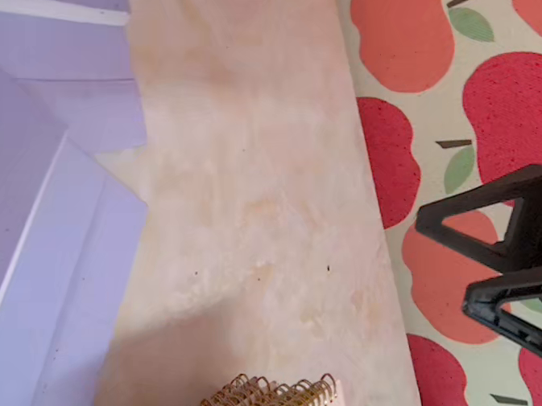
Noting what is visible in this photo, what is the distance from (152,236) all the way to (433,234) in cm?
17.1

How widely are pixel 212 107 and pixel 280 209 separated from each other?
119 mm

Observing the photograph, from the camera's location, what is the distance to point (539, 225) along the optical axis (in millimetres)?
304

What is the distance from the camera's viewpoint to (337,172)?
0.634 metres

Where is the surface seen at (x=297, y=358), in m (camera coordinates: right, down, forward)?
(0.021, 0.128, 0.486)

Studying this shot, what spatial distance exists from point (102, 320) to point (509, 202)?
244 mm

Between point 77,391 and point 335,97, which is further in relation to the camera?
point 335,97

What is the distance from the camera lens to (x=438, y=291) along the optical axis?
0.806 metres

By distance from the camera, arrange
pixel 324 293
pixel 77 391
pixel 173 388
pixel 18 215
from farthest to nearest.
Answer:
pixel 324 293 > pixel 173 388 > pixel 77 391 > pixel 18 215

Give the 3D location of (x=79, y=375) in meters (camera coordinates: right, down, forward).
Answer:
(-0.102, 0.085, 0.281)

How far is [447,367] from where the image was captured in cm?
81.9

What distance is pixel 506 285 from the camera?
0.253 metres

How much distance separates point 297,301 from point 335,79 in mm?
292

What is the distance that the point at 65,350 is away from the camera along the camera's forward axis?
10.83 inches

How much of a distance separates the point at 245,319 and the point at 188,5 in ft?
0.778

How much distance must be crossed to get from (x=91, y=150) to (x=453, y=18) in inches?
23.03

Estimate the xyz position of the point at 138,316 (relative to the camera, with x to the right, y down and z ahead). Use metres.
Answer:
(-0.082, 0.064, 0.326)

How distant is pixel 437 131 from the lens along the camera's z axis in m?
0.769

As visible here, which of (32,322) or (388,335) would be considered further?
(388,335)

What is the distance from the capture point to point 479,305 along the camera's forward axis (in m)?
0.255

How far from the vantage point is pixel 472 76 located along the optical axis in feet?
2.418

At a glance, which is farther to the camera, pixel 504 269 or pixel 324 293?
pixel 324 293

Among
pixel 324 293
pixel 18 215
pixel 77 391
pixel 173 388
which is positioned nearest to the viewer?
pixel 18 215
